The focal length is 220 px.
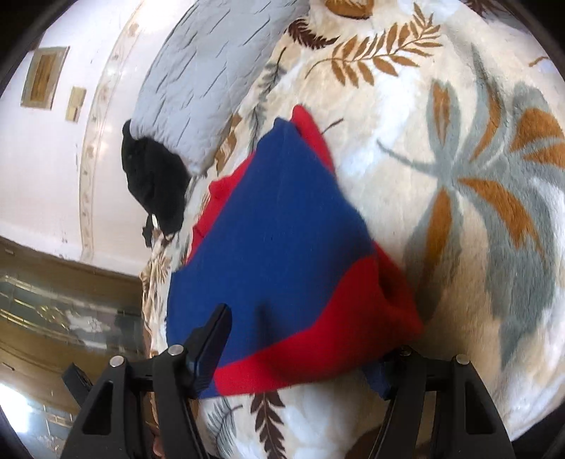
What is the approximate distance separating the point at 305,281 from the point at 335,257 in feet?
0.084

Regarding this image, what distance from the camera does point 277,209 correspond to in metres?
0.179

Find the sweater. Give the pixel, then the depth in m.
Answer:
[275, 230], 0.174 m

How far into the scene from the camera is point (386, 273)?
100mm

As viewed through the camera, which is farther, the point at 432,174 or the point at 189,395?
the point at 432,174

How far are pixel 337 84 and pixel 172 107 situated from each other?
41.4 centimetres

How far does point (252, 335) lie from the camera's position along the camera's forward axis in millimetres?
162

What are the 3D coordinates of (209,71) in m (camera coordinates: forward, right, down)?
(0.321, -0.160, -0.368)

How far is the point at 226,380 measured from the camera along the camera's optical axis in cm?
17.2

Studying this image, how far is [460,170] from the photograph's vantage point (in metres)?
0.077

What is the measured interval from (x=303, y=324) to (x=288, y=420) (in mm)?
86

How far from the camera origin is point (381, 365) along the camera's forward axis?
0.071 metres

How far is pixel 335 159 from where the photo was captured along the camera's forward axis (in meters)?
0.157

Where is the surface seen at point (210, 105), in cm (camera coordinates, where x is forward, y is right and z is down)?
(35.2, -15.3, -29.0)

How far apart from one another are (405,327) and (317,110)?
0.689 ft

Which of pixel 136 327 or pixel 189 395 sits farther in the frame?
pixel 136 327

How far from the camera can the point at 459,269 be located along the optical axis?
0.074 m

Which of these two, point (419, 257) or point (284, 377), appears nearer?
point (419, 257)
